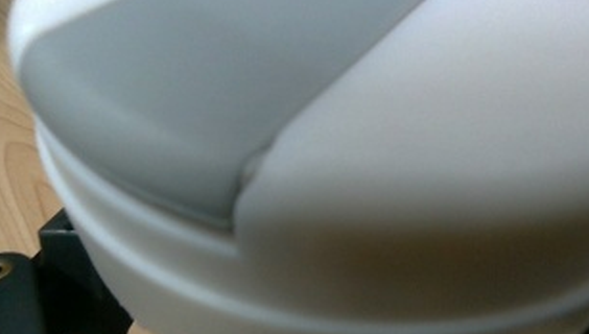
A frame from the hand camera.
The distance from the camera to the spot at pixel 12,221 is 17.2cm.
The scene depth at the spot at pixel 22,129 is 21.4cm.
The Euclidean distance from the spot at pixel 68,256 to the spot at pixel 94,286 measures 0.7cm.
Between the spot at pixel 68,256 and the spot at pixel 14,104, the more distant from the lens is the spot at pixel 14,104.
The spot at pixel 94,286 sits 7.3cm from the camera.
